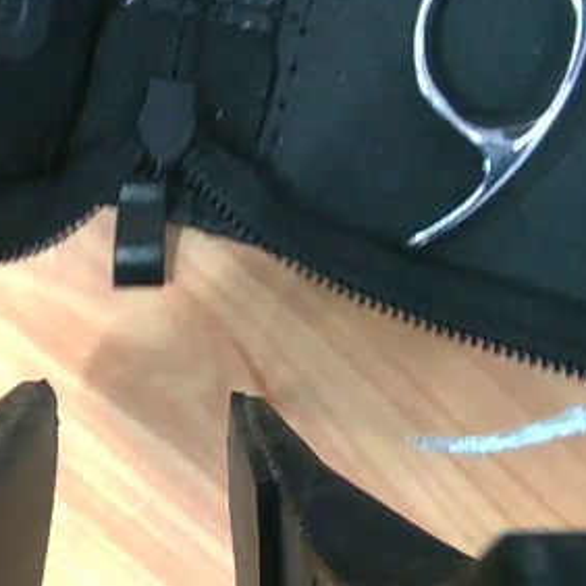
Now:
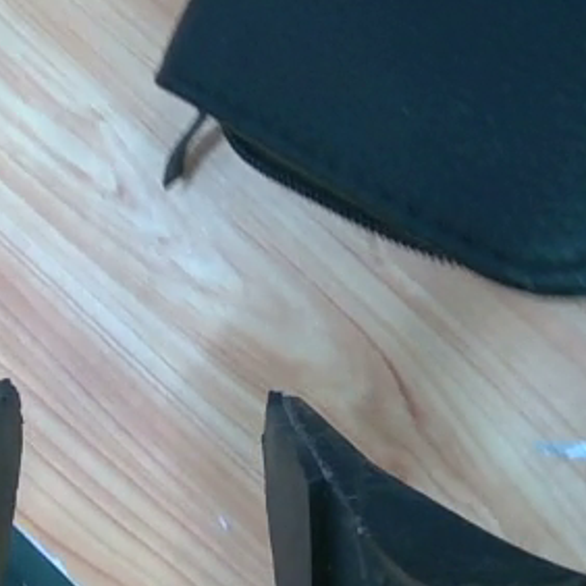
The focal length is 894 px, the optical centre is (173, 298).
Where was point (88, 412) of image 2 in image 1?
out of view
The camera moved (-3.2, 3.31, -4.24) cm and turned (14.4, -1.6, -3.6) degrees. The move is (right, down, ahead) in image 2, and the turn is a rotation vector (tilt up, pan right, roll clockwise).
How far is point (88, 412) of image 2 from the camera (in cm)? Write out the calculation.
In image 1: out of view, so can't triangulate
Estimated depth: about 21.0 cm
